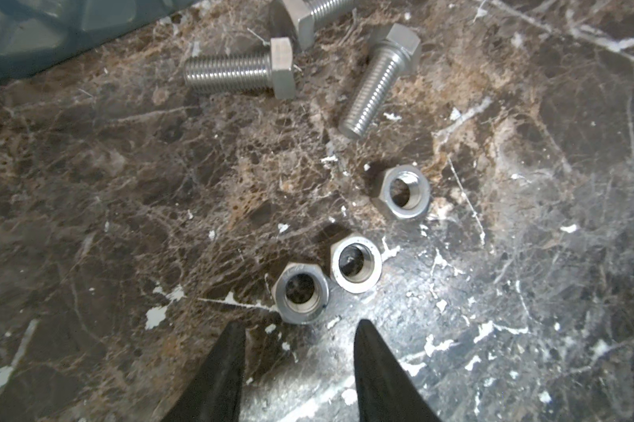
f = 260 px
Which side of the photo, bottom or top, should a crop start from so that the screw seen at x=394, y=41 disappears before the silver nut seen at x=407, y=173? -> Top
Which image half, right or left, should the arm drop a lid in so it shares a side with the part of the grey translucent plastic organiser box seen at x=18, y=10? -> Left
